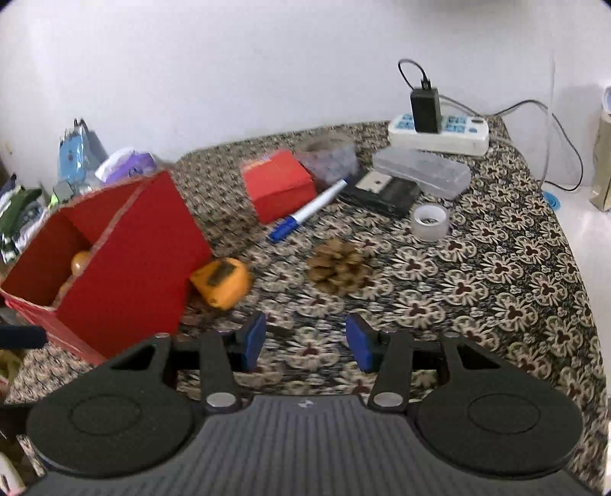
pixel of the patterned counter: (497, 275)
